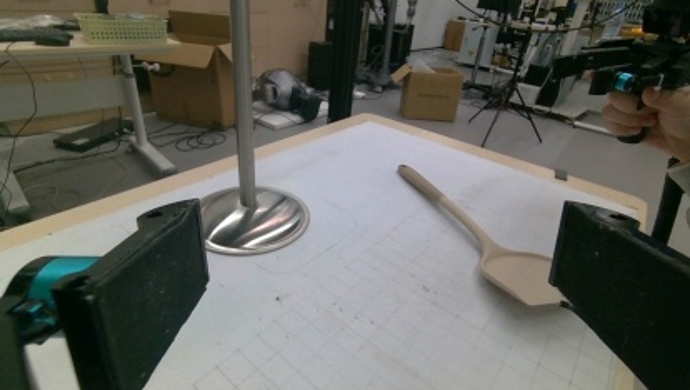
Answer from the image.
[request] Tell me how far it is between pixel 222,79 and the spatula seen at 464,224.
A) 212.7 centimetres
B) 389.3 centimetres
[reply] A
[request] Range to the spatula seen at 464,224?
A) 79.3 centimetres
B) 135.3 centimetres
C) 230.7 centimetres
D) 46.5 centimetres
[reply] D
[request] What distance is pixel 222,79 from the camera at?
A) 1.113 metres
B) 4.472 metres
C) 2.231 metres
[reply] C
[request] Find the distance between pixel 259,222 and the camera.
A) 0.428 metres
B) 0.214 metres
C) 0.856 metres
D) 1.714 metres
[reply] A
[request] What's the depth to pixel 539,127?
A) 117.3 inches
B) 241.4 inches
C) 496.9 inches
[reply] A
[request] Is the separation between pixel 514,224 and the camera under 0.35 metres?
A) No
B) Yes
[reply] A
